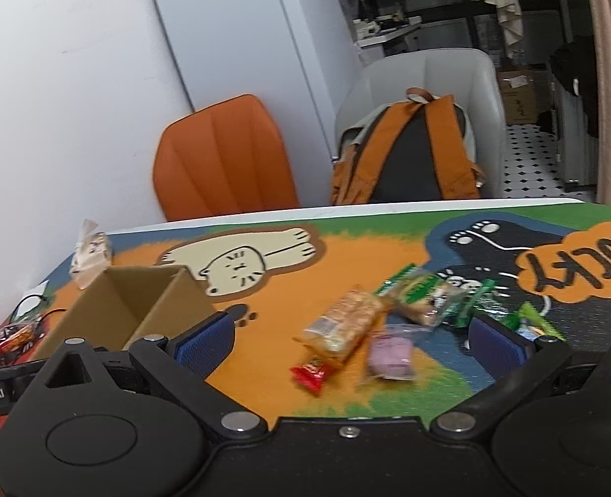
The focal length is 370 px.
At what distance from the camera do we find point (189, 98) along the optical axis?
4.196 feet

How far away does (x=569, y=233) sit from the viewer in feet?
1.109

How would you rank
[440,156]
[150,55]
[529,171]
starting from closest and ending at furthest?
[440,156]
[150,55]
[529,171]

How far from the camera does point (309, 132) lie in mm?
1157

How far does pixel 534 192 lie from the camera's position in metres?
1.610

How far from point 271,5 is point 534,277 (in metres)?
1.045

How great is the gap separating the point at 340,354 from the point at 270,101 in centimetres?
103.5

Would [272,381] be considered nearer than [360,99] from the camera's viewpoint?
Yes

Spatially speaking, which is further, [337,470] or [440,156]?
[440,156]

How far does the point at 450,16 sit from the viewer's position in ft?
7.861

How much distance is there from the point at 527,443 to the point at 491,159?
2.434ft

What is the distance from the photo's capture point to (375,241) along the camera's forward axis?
0.462 meters

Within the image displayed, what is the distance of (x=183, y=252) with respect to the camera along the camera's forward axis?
0.623 metres

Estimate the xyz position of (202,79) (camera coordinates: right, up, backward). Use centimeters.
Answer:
(-37.7, 58.7, -116.9)

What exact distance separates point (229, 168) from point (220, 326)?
1.125 meters

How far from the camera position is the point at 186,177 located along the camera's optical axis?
1.178 metres

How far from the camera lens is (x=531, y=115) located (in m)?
2.220

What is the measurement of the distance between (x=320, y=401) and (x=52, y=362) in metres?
0.253

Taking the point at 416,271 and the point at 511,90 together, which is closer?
the point at 416,271

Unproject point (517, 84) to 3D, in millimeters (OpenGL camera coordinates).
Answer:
(1491, 1164, -2119)

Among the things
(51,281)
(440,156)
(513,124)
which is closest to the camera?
(440,156)

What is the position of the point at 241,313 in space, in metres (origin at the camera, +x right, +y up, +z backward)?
(-0.076, -0.077, -0.430)

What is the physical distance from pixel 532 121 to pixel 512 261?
2.589 metres
